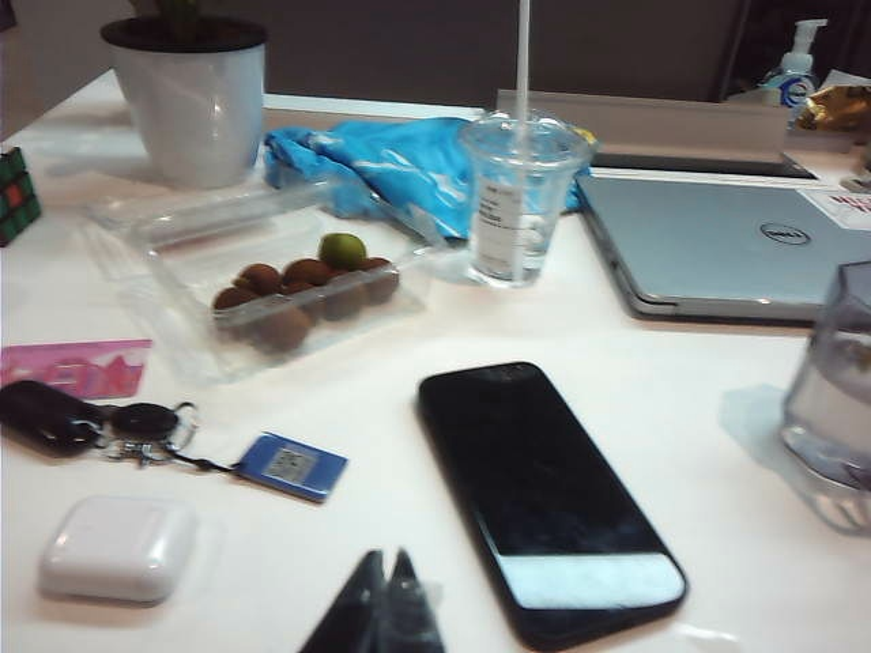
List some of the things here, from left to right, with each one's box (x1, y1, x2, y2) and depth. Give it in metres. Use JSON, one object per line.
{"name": "black car key", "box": [0, 380, 105, 456], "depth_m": 0.311}
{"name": "pink wrapper", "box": [0, 340, 151, 399], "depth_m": 0.362}
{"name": "white earbuds case", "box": [39, 497, 197, 603], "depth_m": 0.247}
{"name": "clear plastic container", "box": [90, 181, 444, 381], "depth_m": 0.477}
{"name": "white plant pot", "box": [102, 19, 264, 188], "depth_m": 0.520}
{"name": "brown round fruit", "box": [212, 287, 259, 310], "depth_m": 0.383}
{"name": "brown round fruit", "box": [234, 263, 282, 297], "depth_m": 0.408}
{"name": "blue key tag", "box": [235, 433, 347, 502], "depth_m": 0.308}
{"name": "brown round fruit", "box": [249, 306, 312, 352], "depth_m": 0.359}
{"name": "blue plastic bag", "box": [264, 118, 472, 238], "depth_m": 0.562}
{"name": "brown round fruit", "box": [282, 258, 332, 286], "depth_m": 0.417}
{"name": "brown round fruit", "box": [324, 271, 367, 321], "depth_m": 0.374}
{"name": "brown round fruit", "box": [361, 257, 400, 305], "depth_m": 0.387}
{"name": "black smartphone", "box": [418, 362, 687, 650], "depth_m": 0.274}
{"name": "clear plastic cup", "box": [460, 112, 593, 287], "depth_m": 0.415}
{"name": "gray Dell laptop", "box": [580, 178, 871, 324], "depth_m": 0.501}
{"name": "clear drinking glass", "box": [781, 261, 871, 490], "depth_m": 0.323}

